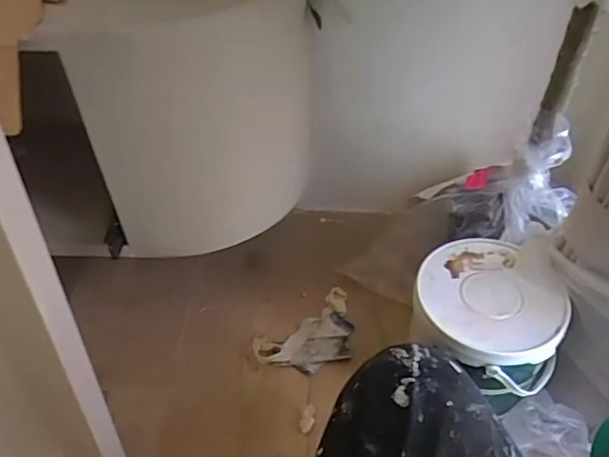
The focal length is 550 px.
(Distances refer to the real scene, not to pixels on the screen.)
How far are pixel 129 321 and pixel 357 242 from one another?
0.47 meters

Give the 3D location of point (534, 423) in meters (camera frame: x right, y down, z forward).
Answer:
(0.280, 0.238, 0.652)

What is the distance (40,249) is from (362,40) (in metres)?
0.60

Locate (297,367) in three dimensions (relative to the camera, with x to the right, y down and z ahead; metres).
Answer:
(-0.011, 0.207, 0.803)

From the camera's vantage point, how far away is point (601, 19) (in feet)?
2.00

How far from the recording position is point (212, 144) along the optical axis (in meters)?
0.85

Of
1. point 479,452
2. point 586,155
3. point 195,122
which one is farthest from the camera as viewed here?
point 586,155

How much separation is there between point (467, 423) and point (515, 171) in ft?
1.27

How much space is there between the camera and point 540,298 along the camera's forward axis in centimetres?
63.4

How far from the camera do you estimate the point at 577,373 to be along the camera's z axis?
691 millimetres

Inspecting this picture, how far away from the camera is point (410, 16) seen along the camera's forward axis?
2.823 ft

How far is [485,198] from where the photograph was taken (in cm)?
76.0

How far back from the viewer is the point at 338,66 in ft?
2.76

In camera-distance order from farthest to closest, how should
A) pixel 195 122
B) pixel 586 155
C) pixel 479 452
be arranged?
pixel 586 155 > pixel 195 122 > pixel 479 452

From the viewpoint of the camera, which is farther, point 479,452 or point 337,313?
point 337,313

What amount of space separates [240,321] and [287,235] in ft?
0.64

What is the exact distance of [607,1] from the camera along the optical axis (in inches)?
23.41

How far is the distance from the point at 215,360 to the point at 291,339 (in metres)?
0.12

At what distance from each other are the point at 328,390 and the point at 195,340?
22.6 cm

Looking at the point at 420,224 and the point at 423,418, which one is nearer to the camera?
the point at 423,418

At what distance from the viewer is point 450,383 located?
1.734 feet

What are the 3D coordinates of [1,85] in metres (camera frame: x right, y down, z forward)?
(-0.275, -0.129, 0.502)

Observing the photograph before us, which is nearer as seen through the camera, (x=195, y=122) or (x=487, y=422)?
(x=487, y=422)
